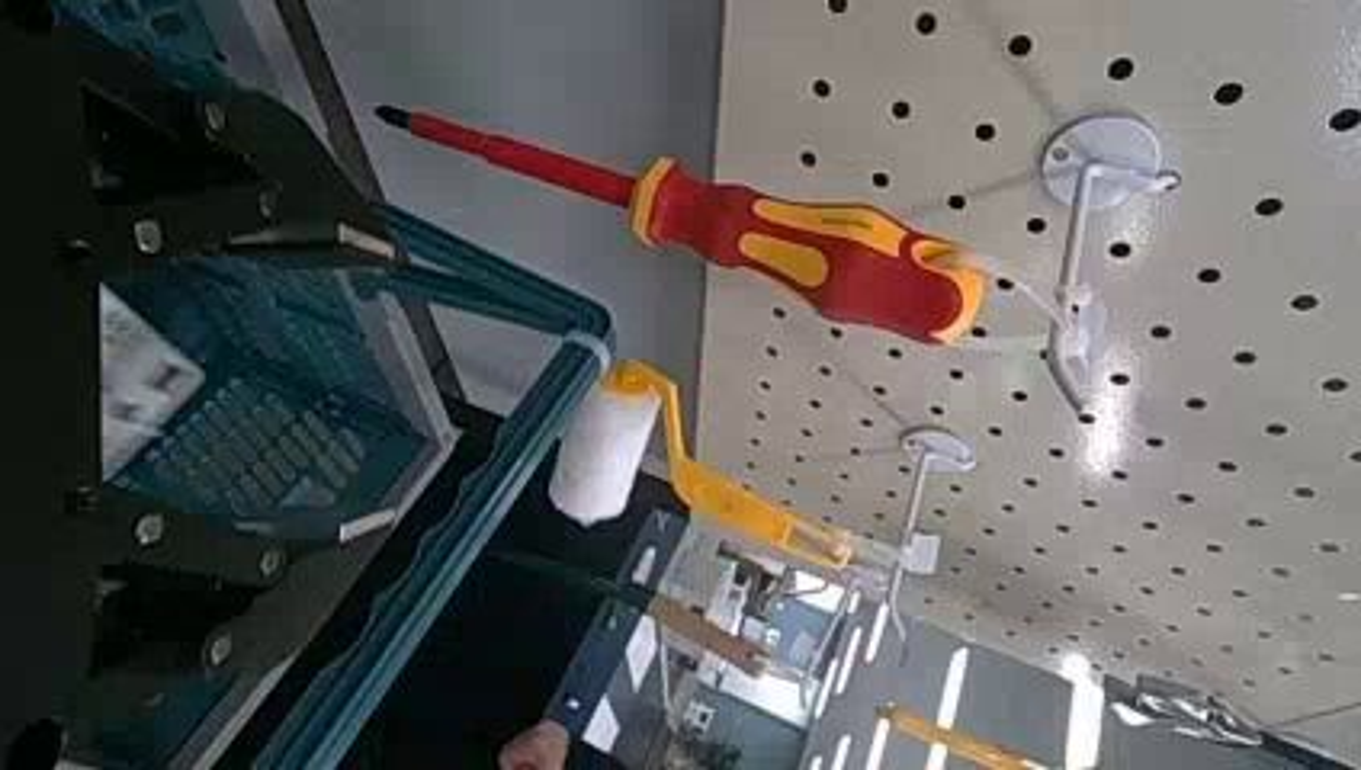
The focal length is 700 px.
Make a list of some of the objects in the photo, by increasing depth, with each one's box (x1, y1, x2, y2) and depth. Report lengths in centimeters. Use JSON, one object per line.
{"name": "red and yellow screwdriver", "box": [376, 106, 985, 343], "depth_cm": 18.3}
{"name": "white metal pegboard hook", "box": [1040, 116, 1181, 414], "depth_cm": 21.9}
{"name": "yellow-handled tool", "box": [603, 363, 854, 571], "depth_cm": 34.1}
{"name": "yellow paint roller", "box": [549, 363, 854, 571], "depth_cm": 34.9}
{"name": "white metal pegboard hook", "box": [889, 427, 979, 642], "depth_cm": 35.9}
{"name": "wooden-handled tool", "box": [494, 552, 767, 677], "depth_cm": 47.1}

